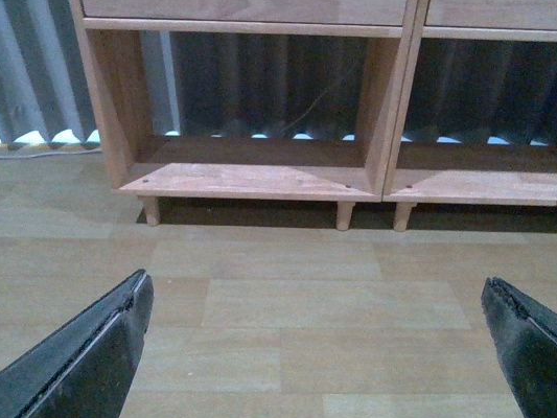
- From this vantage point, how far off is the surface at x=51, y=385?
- approximately 6.6cm
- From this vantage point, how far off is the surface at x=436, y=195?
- approximately 97.9cm
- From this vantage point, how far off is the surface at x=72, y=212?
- approximately 101.0cm
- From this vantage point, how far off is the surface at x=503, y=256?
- approximately 93.1cm
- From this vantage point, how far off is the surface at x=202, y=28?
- approximately 74.9cm
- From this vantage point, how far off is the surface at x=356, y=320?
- approximately 77.8cm
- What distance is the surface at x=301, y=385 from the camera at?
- approximately 66.3cm
